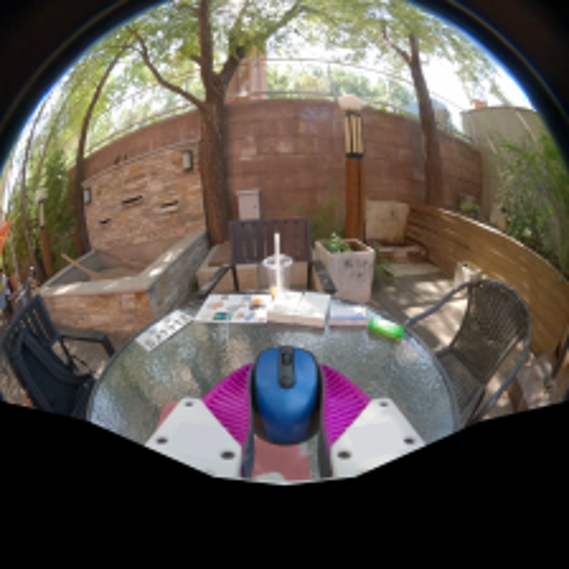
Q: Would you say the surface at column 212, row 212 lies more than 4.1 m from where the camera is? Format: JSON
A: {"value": false}
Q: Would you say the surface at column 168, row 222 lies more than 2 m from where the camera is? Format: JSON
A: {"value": true}
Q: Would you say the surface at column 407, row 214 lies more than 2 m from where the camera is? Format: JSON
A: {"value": true}
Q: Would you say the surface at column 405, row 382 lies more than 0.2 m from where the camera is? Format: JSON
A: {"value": true}
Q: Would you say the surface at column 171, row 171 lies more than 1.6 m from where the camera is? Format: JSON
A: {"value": true}
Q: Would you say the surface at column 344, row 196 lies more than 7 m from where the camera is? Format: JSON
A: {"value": false}
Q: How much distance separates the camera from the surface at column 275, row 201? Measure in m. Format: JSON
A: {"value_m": 3.25}
